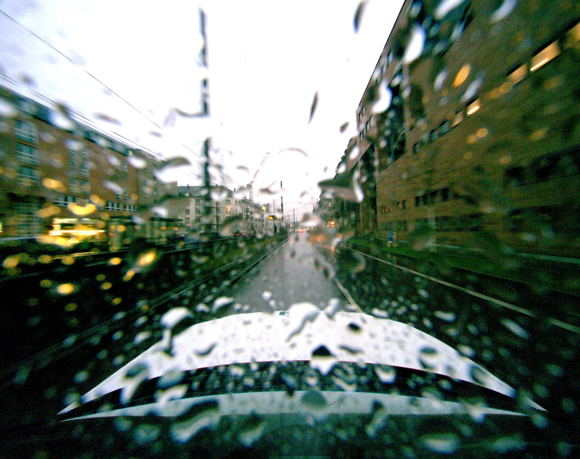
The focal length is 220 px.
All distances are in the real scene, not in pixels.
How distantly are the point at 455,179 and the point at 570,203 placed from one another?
20.6 feet

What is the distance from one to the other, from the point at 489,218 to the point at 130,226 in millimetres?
25270

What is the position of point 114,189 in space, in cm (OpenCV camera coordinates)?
(-3328, -710, 4028)

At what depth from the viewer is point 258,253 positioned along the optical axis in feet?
42.2

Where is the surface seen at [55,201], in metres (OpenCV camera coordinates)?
(-33.72, -3.72, 30.72)

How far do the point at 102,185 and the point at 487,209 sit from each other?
168 feet

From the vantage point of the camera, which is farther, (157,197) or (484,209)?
(157,197)

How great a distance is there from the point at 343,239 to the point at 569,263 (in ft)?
79.5

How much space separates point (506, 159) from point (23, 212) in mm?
48516

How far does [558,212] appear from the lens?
26.7 ft

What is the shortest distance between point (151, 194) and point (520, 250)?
5810cm

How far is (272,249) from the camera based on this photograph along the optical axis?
16.0m

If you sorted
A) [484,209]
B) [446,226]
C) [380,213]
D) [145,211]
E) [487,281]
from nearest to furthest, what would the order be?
[487,281], [484,209], [446,226], [380,213], [145,211]

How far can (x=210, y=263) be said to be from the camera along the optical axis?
618 cm

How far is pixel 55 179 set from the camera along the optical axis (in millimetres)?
30592

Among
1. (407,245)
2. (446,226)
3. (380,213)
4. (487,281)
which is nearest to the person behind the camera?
(487,281)

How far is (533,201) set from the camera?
29.8 feet

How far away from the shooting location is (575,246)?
772cm

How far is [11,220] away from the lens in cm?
2686

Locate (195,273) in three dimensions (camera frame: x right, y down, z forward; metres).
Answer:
(-2.36, 1.06, 5.18)

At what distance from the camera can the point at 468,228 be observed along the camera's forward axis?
12.7m

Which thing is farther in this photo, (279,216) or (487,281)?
(279,216)

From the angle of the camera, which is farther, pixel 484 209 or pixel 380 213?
pixel 380 213
